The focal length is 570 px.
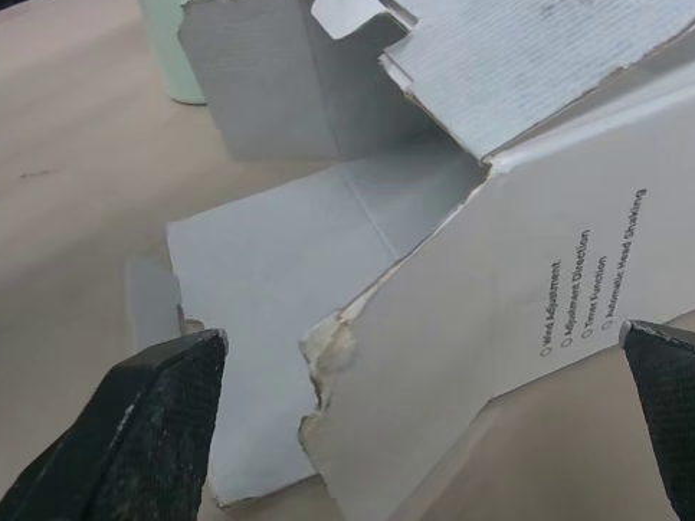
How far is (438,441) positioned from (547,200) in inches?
2.75

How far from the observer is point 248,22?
0.760ft

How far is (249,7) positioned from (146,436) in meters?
0.199

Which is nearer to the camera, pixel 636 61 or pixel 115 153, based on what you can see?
pixel 636 61

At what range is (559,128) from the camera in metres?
0.114

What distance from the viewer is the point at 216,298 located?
224 mm

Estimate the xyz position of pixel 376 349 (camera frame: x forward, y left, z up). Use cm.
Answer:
(10.4, -0.5, -1.6)

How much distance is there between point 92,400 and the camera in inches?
2.80

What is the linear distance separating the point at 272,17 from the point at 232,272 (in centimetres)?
10.2

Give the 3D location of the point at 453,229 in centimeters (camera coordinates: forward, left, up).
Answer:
(11.2, -2.1, 0.6)

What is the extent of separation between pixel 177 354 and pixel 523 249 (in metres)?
0.080

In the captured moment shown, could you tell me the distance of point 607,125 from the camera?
0.372 ft

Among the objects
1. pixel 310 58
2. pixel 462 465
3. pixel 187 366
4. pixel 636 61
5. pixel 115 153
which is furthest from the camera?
pixel 115 153

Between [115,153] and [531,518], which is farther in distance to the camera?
[115,153]

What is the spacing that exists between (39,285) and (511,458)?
0.214 meters

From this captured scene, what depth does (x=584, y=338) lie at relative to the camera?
16.3cm

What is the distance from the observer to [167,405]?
7.7 cm

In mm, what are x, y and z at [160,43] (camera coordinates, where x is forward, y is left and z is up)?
(328, 105, 122)

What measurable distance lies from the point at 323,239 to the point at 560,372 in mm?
111

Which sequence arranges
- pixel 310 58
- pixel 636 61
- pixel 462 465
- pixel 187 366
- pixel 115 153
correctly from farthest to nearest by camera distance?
1. pixel 115 153
2. pixel 310 58
3. pixel 462 465
4. pixel 636 61
5. pixel 187 366

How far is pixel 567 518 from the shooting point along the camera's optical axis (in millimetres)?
135

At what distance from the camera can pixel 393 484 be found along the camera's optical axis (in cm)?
13.7

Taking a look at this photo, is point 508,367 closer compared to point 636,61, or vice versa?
point 636,61
